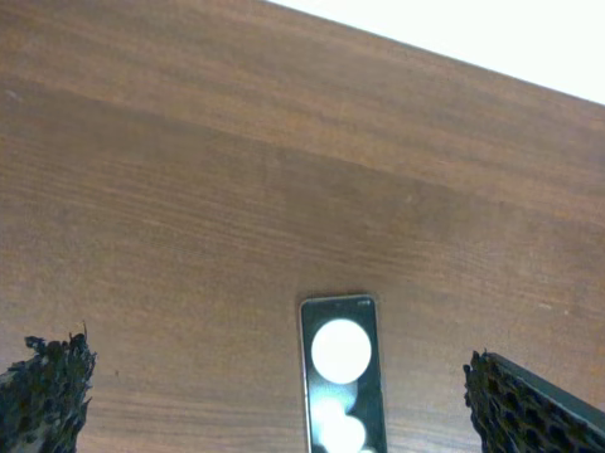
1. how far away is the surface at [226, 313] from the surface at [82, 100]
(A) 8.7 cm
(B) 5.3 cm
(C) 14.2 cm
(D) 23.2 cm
(D) 23.2 cm
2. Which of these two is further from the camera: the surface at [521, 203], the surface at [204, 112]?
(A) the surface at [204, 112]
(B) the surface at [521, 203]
(B) the surface at [521, 203]
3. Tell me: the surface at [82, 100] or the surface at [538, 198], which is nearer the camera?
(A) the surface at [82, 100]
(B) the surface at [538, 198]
(A) the surface at [82, 100]
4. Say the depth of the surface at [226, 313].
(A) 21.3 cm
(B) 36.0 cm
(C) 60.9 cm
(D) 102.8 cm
(B) 36.0 cm
